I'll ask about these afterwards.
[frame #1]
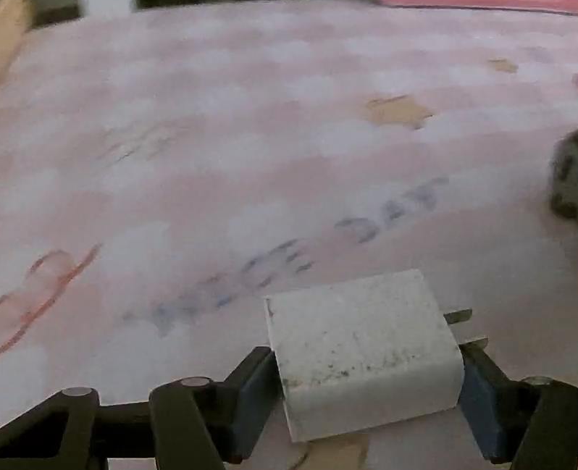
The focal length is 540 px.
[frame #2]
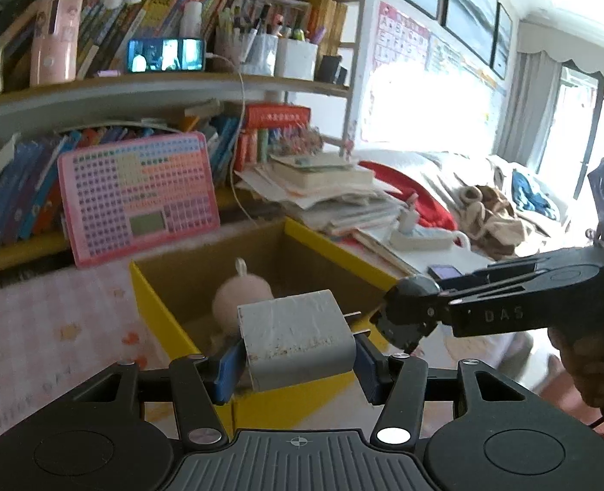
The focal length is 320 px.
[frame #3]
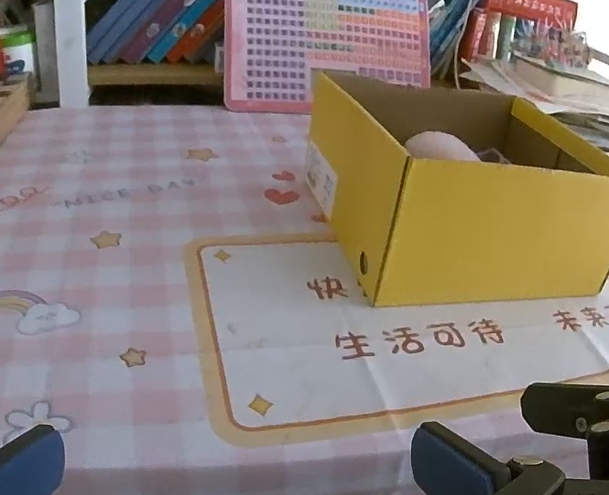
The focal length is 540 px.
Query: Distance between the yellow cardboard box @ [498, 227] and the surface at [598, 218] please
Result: roughly 0.105 m
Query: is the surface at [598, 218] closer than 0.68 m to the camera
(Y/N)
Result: Y
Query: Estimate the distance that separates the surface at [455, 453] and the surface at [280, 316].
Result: It comes to 0.263 m.
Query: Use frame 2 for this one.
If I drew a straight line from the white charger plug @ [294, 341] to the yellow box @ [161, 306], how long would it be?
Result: Best guess: 0.183 m.
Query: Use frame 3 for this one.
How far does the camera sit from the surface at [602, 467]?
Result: 0.123 m or so.
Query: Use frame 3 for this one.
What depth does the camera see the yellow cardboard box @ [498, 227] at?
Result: 0.375 m or so.
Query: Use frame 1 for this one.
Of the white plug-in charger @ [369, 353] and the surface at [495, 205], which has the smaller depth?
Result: The white plug-in charger @ [369, 353].
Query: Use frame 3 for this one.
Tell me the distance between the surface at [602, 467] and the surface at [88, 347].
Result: My estimate is 0.291 m.
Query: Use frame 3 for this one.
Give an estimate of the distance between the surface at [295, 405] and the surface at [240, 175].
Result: Looks like 0.308 m.
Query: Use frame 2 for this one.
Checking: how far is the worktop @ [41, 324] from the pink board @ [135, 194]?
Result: roughly 0.298 m
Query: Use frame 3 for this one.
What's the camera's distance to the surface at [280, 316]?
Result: 0.367 m.
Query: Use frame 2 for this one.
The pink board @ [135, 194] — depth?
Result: That's 0.547 m.
